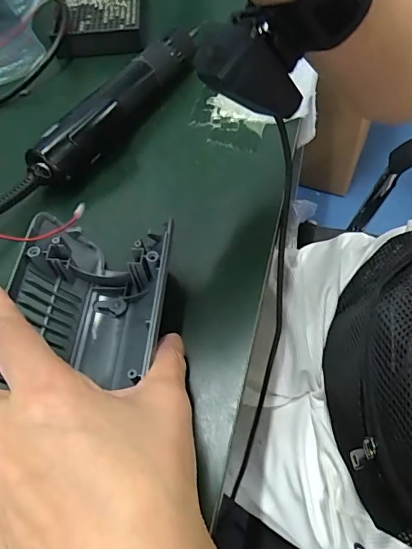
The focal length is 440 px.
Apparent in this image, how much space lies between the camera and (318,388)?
413mm

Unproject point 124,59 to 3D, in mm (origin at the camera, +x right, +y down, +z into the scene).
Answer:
(-85, -226, 457)

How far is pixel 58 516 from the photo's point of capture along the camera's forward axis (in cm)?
15.3

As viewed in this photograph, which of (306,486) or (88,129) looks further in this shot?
(306,486)

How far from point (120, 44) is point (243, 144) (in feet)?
0.610

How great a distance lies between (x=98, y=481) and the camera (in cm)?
15.4

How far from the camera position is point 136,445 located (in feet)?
0.541

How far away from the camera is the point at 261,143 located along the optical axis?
1.222 ft

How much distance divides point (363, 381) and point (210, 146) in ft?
0.746

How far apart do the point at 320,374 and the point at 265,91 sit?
0.883 ft

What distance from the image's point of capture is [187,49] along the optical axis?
43.4 cm

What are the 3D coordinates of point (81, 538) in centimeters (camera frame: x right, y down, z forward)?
(-4.0, 8.5, 14.6)

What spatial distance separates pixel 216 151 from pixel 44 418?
0.269 metres

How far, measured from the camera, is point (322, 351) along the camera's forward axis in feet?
1.328

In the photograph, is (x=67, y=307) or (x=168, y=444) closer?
(x=168, y=444)

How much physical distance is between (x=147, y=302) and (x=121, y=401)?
0.383ft

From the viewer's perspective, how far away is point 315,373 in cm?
40.8

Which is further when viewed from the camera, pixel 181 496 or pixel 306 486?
pixel 306 486

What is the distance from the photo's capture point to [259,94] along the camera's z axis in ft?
0.776

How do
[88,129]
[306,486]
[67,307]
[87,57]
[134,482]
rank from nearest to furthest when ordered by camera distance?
[134,482] → [67,307] → [88,129] → [306,486] → [87,57]

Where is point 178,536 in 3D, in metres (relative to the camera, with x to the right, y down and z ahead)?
(-0.009, 0.084, 0.143)

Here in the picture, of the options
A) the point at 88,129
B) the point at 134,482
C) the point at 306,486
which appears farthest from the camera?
the point at 306,486

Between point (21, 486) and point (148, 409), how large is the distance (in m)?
0.051
